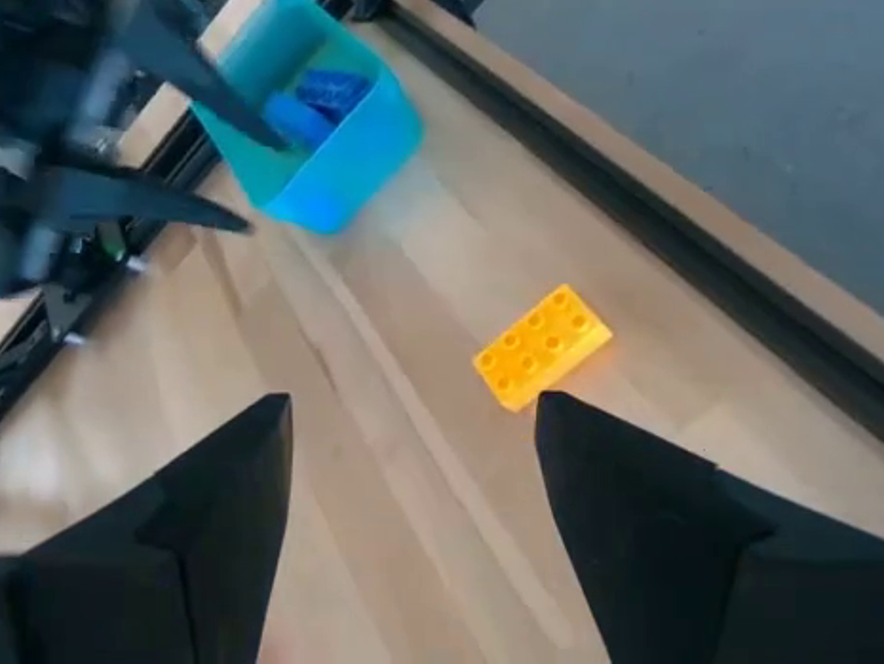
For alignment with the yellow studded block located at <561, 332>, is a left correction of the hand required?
No.
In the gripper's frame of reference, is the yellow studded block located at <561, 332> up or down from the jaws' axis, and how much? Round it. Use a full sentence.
The TCP, moving up or down in the gripper's frame to center on the yellow studded block located at <561, 332>, needs to go 6 centimeters down.
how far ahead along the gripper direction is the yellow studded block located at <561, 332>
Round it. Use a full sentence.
Moving straight along its axis, the tool tip reaches the level of the yellow studded block located at <561, 332> after 20 centimeters.
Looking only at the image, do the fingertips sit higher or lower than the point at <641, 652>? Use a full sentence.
In the image, the fingertips appear higher than the point at <641, 652>.
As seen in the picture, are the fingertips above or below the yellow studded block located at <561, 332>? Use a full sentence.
The fingertips appear below the yellow studded block located at <561, 332> in the picture.
